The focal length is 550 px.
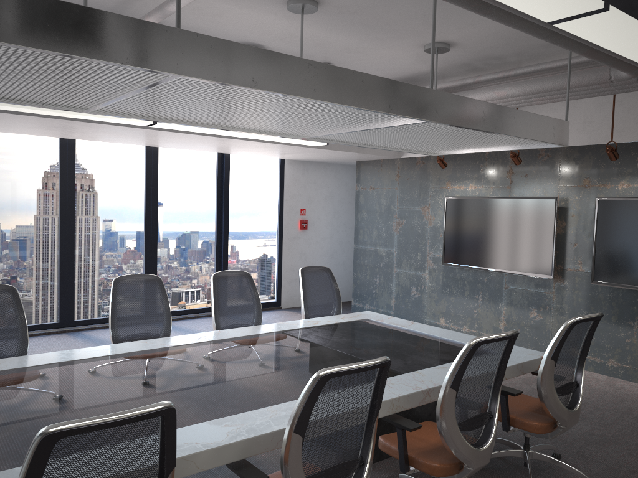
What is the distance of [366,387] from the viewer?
2351 millimetres

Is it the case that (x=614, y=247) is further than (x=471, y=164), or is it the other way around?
(x=471, y=164)

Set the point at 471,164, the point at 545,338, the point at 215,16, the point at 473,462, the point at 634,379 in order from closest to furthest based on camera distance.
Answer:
the point at 473,462
the point at 215,16
the point at 634,379
the point at 545,338
the point at 471,164

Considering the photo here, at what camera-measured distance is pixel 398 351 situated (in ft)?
12.9

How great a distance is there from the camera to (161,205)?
812 centimetres

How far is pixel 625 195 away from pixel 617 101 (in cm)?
102

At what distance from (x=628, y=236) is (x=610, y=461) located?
267 centimetres

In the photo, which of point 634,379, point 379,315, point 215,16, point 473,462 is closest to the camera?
point 473,462

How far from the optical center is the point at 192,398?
2.87m

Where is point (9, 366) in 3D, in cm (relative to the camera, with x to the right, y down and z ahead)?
(-185, 76, 330)

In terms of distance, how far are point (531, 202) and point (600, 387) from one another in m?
2.20

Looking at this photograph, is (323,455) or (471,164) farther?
(471,164)

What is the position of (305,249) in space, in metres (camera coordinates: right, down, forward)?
(-0.24, 0.19, 9.72)

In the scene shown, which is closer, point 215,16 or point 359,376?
point 359,376

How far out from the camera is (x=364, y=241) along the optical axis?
9.05m

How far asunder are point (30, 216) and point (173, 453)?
246 inches

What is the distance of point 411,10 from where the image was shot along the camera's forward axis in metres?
4.43

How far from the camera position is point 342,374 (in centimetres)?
208

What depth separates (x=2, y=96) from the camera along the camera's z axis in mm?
3027

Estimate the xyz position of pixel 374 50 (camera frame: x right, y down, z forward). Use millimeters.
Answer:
(560, -1900, 5552)

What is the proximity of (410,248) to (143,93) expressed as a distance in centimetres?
596

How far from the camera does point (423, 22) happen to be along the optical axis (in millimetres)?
4700

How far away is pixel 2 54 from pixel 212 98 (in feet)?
3.32
